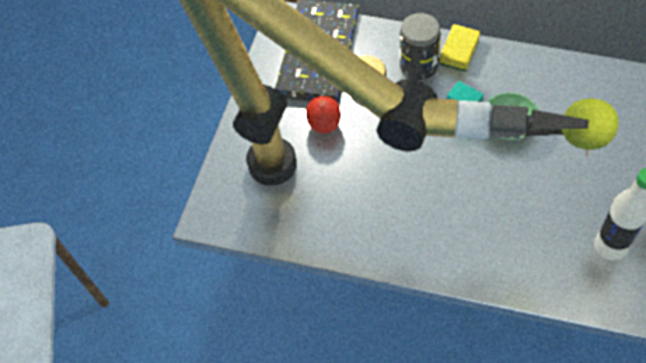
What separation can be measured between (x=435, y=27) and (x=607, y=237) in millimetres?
520

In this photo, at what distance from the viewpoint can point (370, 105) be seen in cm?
110.1

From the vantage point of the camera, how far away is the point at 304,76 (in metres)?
1.574

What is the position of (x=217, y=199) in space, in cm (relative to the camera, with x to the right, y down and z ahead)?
(-19.5, 3.5, 146.6)

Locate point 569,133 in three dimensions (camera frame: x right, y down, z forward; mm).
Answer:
(344, -67, 1065)

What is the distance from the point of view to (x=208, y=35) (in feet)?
3.883

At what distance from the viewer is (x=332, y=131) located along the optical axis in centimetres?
151.3

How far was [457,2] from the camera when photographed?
1.957 meters

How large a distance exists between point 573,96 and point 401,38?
36.4 centimetres

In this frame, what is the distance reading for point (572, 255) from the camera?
52.99 inches

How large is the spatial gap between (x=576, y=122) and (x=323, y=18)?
751 millimetres

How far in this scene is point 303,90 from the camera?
1.555 metres

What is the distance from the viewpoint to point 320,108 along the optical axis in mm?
1481

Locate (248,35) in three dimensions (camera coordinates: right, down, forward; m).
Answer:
(-0.268, -0.530, 2.911)

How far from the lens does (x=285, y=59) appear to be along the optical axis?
1.601 meters
